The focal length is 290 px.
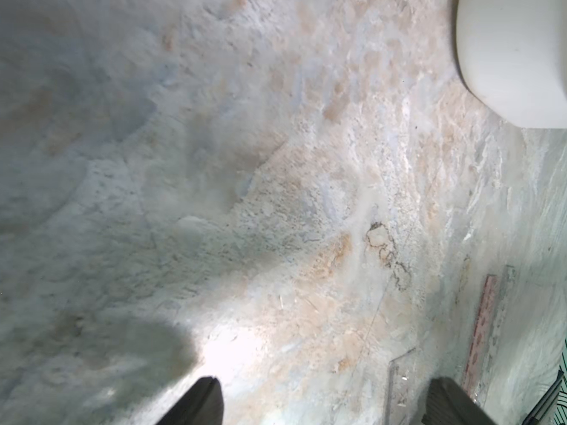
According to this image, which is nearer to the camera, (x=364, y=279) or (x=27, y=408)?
(x=27, y=408)

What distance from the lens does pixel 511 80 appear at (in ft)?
0.482

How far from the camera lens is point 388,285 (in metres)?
0.163

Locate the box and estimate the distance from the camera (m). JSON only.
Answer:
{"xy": [532, 58], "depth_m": 0.131}

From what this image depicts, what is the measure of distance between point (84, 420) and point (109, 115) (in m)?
0.085

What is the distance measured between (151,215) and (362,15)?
0.386 feet

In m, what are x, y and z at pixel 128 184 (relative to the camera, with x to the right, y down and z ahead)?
(-0.045, -0.007, 0.092)

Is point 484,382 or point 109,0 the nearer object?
point 109,0

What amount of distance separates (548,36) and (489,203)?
0.445 ft

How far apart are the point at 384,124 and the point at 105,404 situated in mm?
155

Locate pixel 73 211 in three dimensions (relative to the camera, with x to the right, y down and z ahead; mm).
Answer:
(-56, 0, 87)

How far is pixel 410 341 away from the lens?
18.4 centimetres

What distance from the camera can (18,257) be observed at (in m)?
0.082

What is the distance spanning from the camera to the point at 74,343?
0.294 feet

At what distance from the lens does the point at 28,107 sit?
81mm

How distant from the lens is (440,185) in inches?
7.09

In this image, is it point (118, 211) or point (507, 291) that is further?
point (507, 291)

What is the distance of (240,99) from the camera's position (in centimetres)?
10.6
